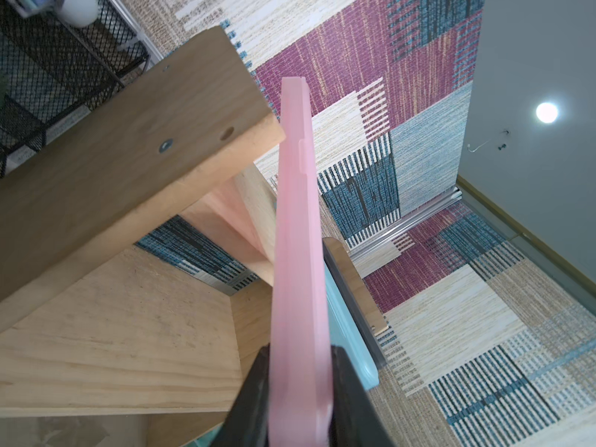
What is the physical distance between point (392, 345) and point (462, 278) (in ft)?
0.951

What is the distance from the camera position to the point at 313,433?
69 millimetres

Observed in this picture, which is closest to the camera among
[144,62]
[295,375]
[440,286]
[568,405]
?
[295,375]

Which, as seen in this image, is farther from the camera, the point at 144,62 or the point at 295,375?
the point at 144,62

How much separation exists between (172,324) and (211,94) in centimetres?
32.3

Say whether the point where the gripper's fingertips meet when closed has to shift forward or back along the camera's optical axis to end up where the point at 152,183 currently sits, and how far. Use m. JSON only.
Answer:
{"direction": "forward", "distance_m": 0.025}

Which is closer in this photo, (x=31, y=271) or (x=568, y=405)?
(x=31, y=271)

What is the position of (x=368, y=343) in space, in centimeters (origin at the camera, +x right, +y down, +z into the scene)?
(9.4, 14.9, 33.5)

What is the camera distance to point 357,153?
2.019 ft

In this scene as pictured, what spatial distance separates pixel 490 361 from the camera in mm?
646

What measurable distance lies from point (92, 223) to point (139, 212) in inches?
1.20

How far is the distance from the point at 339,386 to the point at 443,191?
0.957 metres

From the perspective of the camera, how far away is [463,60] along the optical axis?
1.722 ft

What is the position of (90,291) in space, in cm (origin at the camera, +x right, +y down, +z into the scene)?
(-22.8, 6.9, 28.2)

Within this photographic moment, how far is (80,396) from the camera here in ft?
0.748

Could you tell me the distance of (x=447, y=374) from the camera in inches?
26.38

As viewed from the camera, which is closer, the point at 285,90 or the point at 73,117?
the point at 285,90

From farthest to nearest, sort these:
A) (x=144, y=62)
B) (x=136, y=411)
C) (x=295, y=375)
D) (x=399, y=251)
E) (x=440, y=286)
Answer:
(x=399, y=251) > (x=440, y=286) > (x=144, y=62) > (x=136, y=411) > (x=295, y=375)

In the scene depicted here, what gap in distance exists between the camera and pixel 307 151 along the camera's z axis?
12.5 centimetres

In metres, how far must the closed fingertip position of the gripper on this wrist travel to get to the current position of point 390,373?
0.770

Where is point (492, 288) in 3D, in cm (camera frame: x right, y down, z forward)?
(56.9, 17.5, 71.9)

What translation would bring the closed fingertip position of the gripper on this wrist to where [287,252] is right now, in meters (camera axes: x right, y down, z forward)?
(-0.007, -0.038, 0.001)

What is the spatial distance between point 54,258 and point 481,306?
896mm

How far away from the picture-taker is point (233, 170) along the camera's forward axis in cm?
11.9

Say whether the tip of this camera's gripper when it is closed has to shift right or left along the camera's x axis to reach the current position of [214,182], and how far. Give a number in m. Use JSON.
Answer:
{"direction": "left", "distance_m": 0.042}

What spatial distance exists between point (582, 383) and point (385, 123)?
71.7 centimetres

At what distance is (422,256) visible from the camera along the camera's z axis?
33.15 inches
